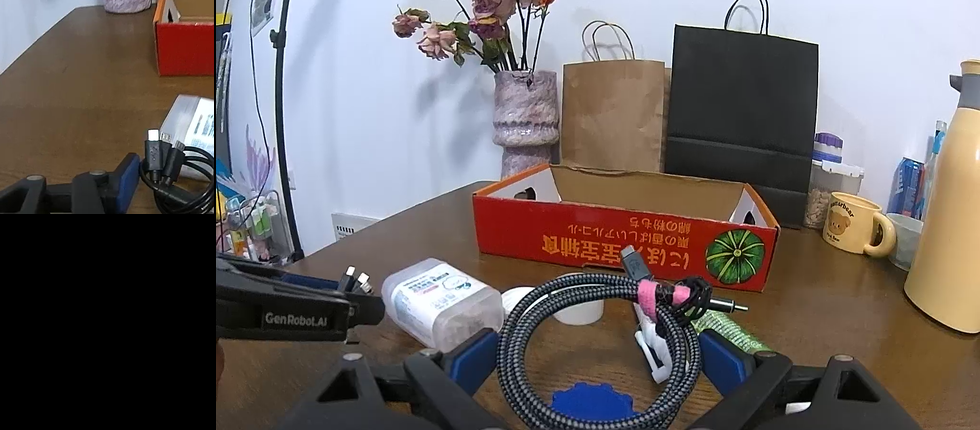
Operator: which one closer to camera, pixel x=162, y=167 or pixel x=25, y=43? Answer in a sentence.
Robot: That's pixel x=162, y=167.
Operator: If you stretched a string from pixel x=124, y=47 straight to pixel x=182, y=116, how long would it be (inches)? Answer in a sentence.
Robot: It comes to 10.4 in.
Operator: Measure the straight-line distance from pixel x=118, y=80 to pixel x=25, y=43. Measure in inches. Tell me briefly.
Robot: Approximately 23.2 in.
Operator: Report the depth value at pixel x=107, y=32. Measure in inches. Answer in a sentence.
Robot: Its depth is about 20.8 in.
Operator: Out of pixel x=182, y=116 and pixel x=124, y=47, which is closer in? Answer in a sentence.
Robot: Pixel x=182, y=116 sits closer.
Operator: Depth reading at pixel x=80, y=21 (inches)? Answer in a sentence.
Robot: It's about 23.7 in away.
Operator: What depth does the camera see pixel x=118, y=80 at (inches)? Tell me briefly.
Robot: Estimated at 14.5 in.
